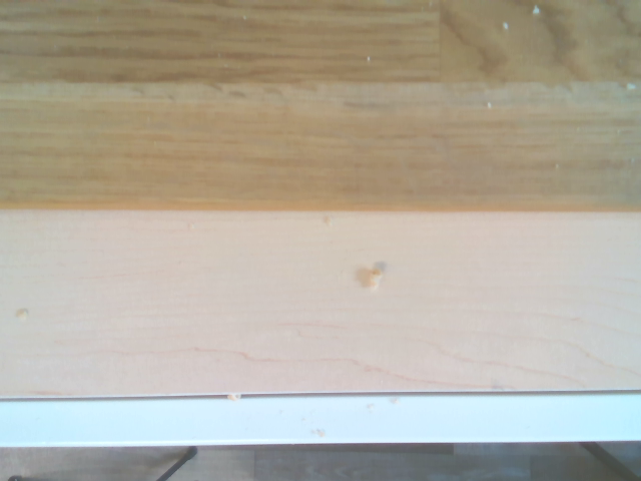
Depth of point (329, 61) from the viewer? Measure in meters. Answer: About 0.229 m.
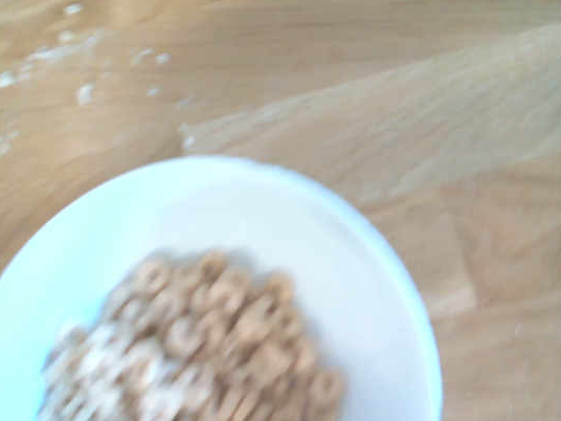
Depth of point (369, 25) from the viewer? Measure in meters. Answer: About 0.263 m.
